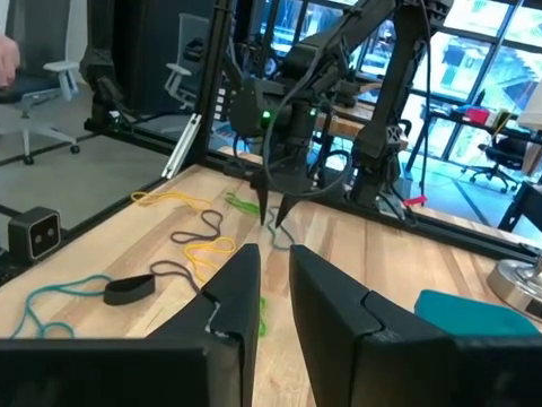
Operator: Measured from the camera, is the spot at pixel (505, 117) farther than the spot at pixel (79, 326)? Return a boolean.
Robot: True
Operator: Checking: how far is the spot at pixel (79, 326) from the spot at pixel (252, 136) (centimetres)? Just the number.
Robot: 29.4
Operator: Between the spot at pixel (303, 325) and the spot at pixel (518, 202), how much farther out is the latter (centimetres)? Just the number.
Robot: 144.7
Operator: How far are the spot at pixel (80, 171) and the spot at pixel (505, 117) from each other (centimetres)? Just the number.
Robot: 411.9
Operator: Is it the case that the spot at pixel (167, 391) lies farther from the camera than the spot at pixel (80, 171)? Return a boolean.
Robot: False
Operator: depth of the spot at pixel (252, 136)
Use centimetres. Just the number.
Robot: 48.0
